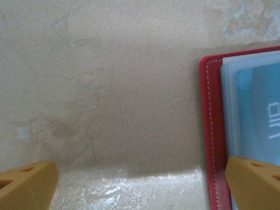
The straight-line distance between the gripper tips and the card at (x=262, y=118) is 7.4 centimeters.
